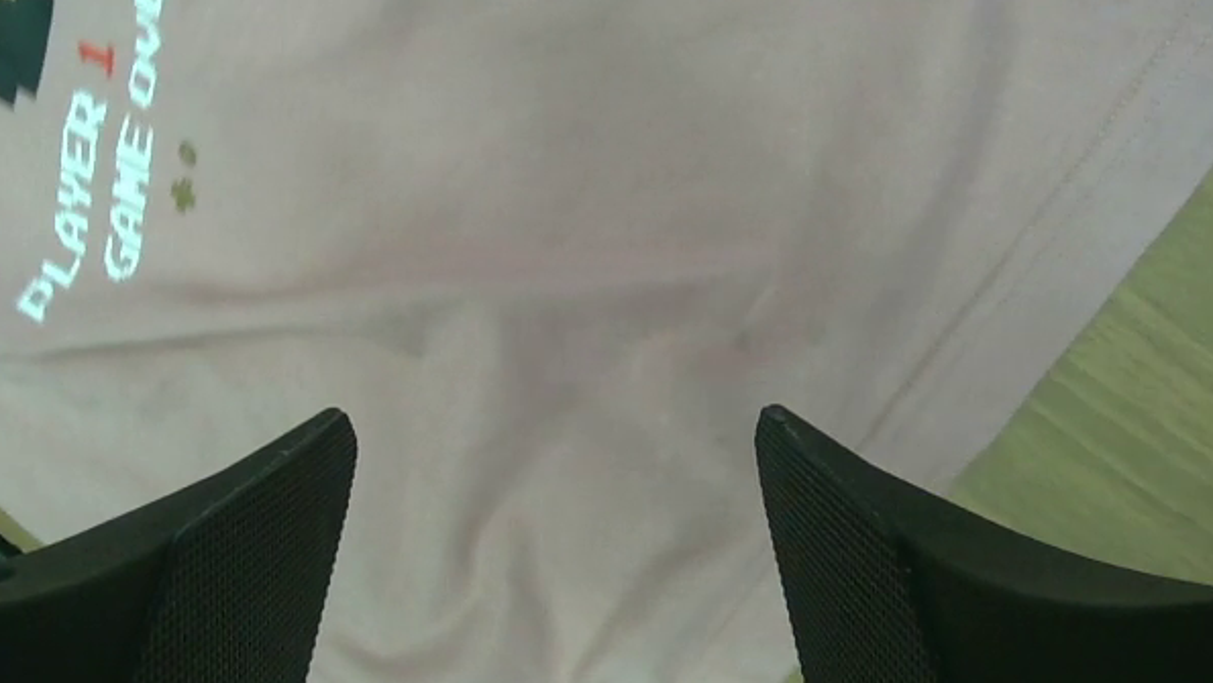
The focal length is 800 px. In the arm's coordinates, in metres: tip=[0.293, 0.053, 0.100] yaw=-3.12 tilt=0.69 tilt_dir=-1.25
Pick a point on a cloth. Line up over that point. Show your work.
Cloth: at (547, 151)
Going straight down, the gripper lands at: (634, 321)
Error right in the image ≈ -0.024 m
Error up in the image ≈ 0.049 m
Image right, in the arm's axes = (cos(yaw), sin(yaw)) = (cos(-3.12), sin(-3.12)) = (-1.000, -0.022)
Image up, in the arm's axes = (-sin(yaw), cos(yaw)) = (0.022, -1.000)
Move = error right · image right + error up · image up = -0.024 · (-1.000, -0.022) + 0.049 · (0.022, -1.000) = (0.025, -0.048) m
Goal = tip + move = (0.293, 0.053) + (0.025, -0.048) = (0.318, 0.005) m
Distance to move = √(0.025² + (-0.048)²) = 0.054 m
Lined up before moving (within 0.02 m)? 0.054 ≥ 0.02, so no
